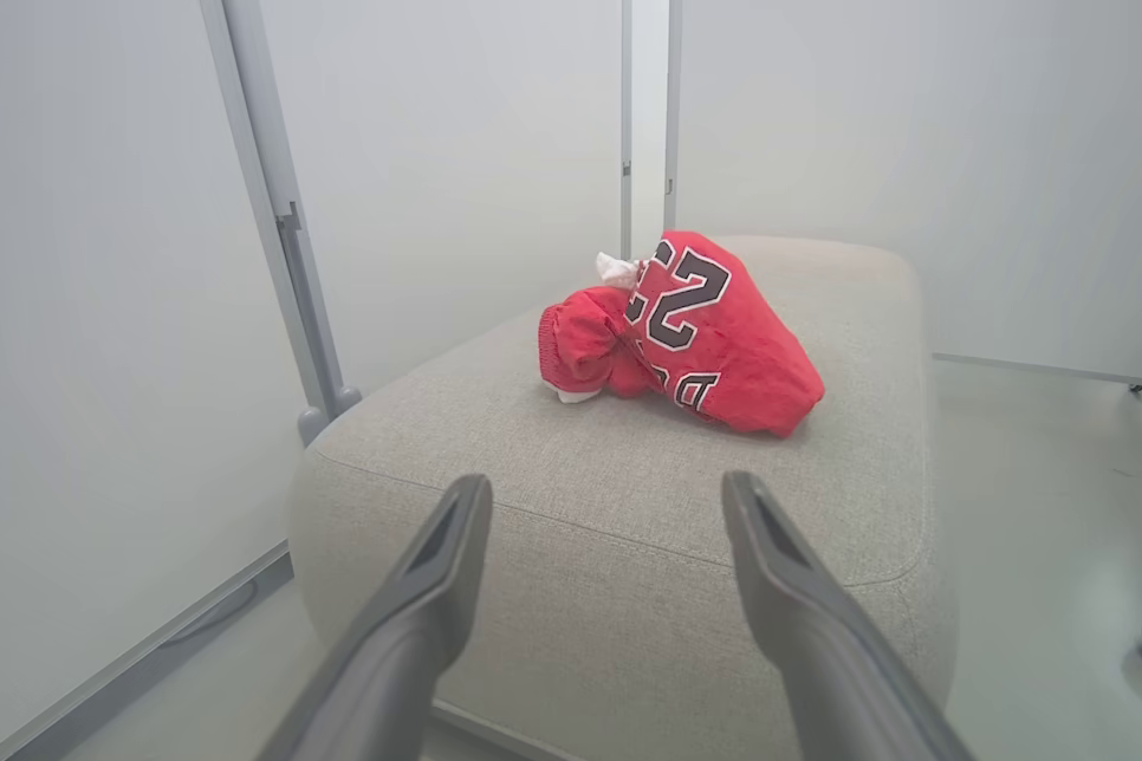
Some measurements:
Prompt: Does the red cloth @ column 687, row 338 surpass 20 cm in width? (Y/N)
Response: N

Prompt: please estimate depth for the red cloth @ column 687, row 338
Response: Around 43.3 cm

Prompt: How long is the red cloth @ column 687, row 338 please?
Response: Around 18.3 cm

